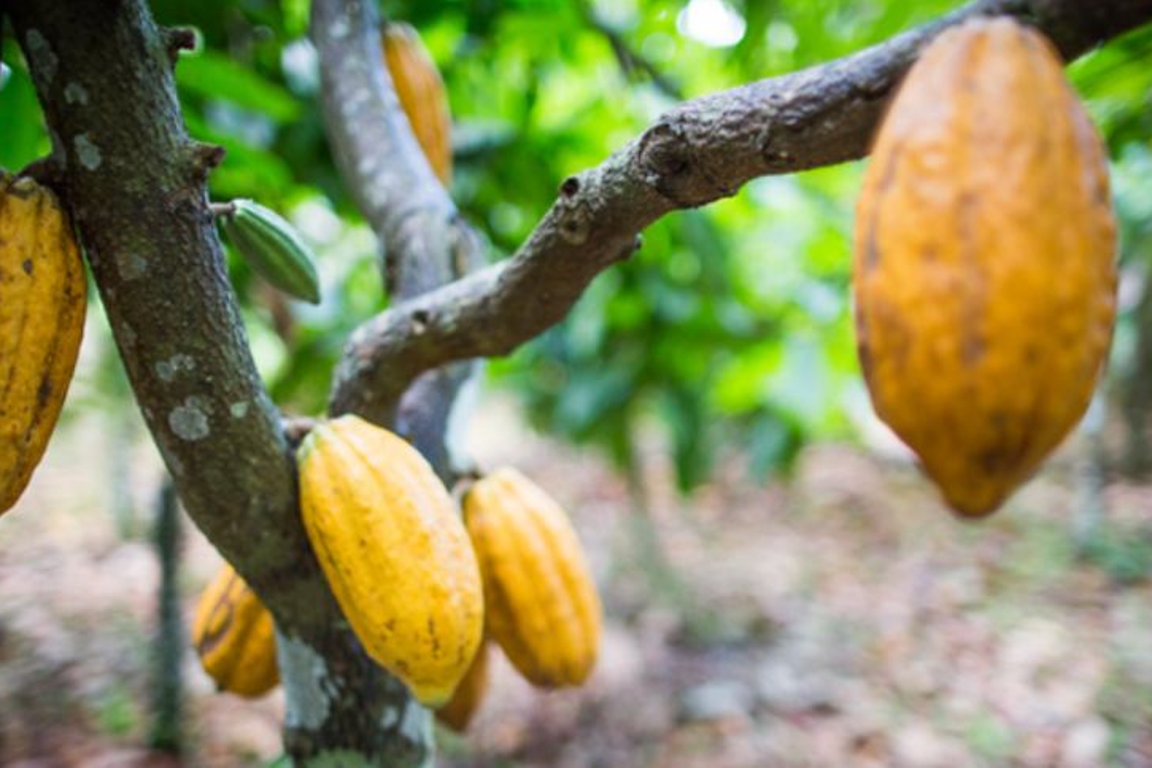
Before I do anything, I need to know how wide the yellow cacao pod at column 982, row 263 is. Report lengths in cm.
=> about 8.1 centimetres
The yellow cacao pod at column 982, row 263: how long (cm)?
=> about 15.7 centimetres
